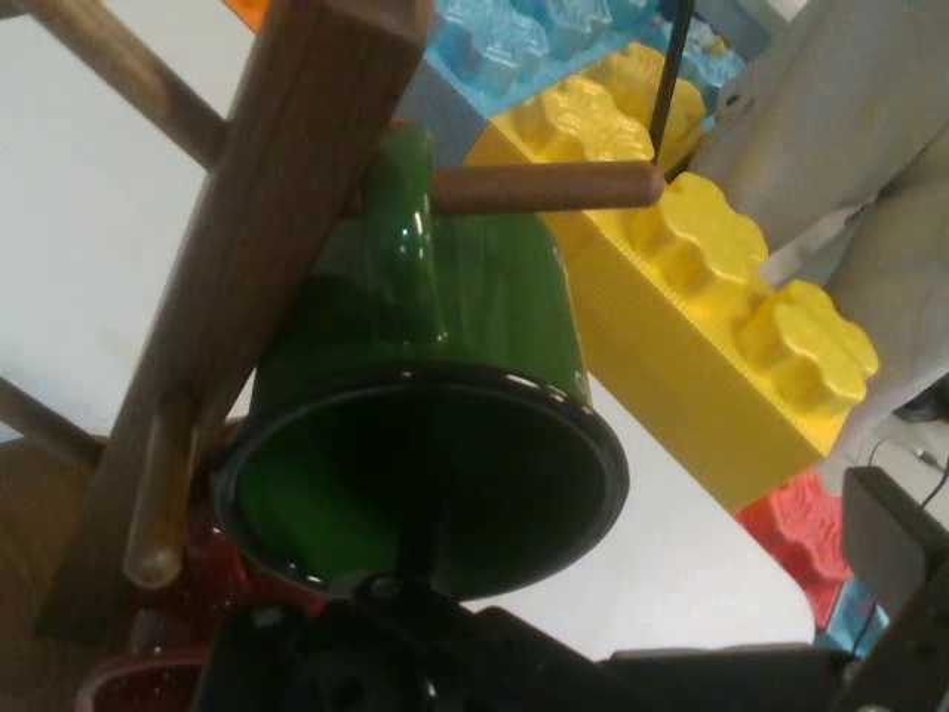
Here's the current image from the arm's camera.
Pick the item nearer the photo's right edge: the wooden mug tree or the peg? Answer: The peg
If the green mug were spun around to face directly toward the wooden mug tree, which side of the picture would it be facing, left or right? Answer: Left
